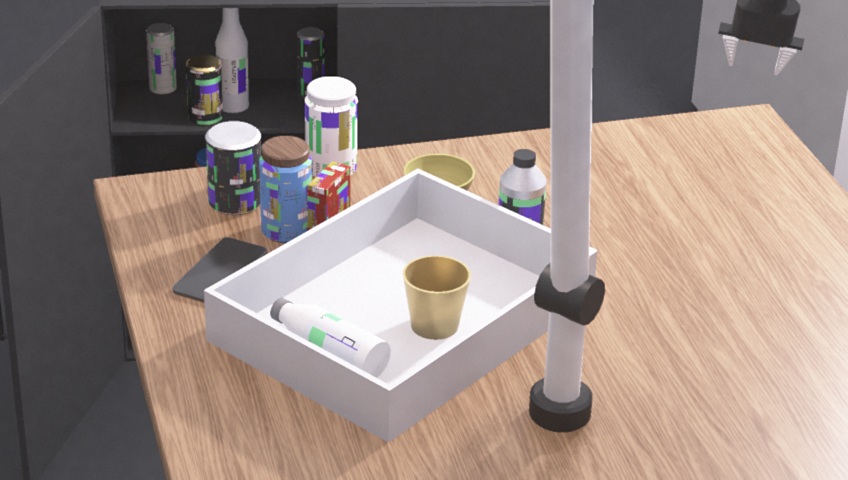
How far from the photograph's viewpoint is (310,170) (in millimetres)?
2542

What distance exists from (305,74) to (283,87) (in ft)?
0.28

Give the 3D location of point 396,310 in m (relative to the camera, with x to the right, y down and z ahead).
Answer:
(-0.035, 0.089, 2.448)

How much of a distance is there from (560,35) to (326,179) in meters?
0.67

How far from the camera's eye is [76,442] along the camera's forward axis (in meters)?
3.70

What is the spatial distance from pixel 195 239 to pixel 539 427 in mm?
590

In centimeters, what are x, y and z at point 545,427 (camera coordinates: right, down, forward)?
(14.2, 21.8, 224.8)

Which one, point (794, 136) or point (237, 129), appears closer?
point (237, 129)

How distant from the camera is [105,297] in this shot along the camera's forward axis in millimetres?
3761

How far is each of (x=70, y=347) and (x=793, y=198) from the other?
152.5 cm

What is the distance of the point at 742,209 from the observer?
2.69 metres

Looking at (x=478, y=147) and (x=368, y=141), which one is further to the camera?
(x=368, y=141)

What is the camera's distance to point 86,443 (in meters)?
3.70

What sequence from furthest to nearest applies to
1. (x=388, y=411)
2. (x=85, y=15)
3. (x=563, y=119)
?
(x=85, y=15) → (x=388, y=411) → (x=563, y=119)

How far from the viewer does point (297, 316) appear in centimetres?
235.3

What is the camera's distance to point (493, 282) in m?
2.51

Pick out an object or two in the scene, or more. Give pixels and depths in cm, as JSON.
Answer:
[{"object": "box", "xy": [328, 194], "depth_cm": 254.3}, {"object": "can", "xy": [233, 167], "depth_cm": 259.1}]

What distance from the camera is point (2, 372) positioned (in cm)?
388.1
